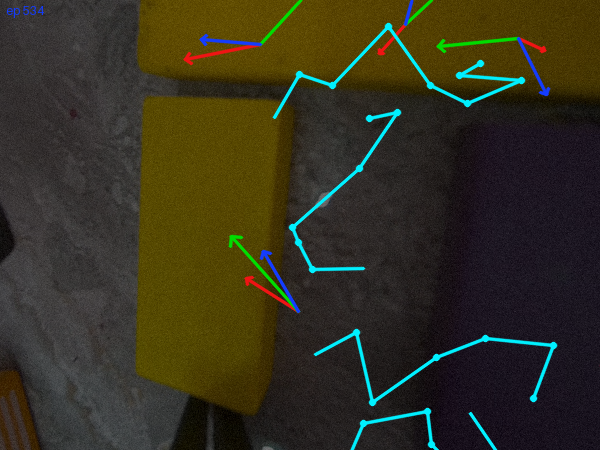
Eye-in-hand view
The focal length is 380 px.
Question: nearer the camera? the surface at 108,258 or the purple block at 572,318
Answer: the purple block at 572,318

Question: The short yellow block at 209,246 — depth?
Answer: 7.6 centimeters

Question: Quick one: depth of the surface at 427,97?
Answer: 7.9 centimeters

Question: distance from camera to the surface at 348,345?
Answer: 9.1 centimeters

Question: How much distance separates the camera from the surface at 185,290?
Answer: 7.9 centimeters

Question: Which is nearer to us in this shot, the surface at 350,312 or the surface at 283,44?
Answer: the surface at 283,44

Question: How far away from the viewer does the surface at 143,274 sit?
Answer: 8.1 centimeters

